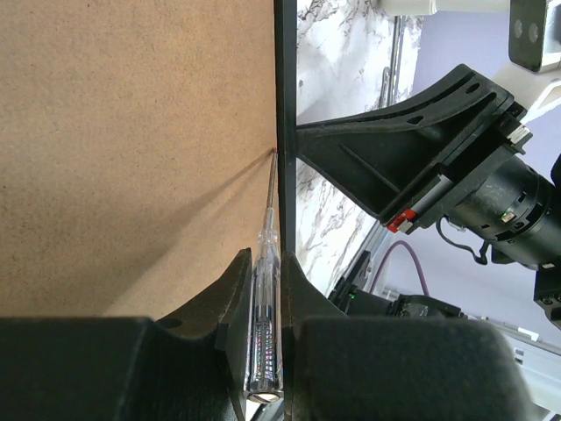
camera distance difference the point at (360,235) vs the point at (521,242) - 276 mm
the point at (257,261) distance from lens - 140 mm
the point at (290,206) depth - 243 mm
larger camera distance the point at (314,267) or the point at (392,165) - The point at (314,267)
